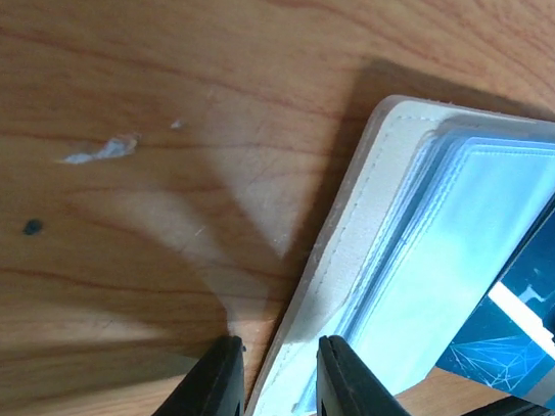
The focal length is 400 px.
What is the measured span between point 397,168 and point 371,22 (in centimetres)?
2.8

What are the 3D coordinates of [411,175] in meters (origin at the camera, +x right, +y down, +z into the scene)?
(0.028, -0.007, 0.083)

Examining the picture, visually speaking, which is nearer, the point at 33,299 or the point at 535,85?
the point at 33,299

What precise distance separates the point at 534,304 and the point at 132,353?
124 mm

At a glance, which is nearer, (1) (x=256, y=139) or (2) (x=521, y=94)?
(1) (x=256, y=139)

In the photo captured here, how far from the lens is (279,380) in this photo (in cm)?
10.5

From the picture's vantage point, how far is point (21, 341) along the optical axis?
0.07m

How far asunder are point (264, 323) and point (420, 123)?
0.06 m

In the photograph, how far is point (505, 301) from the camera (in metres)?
0.13

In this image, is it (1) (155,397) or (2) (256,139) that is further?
(1) (155,397)

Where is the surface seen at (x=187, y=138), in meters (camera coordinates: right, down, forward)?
(-0.014, -0.011, 0.061)

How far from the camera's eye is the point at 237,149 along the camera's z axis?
0.220 ft

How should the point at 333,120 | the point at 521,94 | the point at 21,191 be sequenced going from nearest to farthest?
the point at 21,191 < the point at 333,120 < the point at 521,94

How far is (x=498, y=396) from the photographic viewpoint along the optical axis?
0.976 feet

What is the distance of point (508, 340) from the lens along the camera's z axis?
0.450 ft

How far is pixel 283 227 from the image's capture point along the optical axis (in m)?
0.08

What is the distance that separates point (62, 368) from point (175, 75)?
57 mm

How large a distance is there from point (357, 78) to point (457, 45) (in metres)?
0.03

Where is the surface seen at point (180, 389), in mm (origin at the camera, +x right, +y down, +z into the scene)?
(-16, 31, 66)

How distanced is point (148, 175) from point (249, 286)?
37mm

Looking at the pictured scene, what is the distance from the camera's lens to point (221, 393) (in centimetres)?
7.2

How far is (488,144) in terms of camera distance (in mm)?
88

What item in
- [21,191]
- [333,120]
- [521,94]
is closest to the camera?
[21,191]
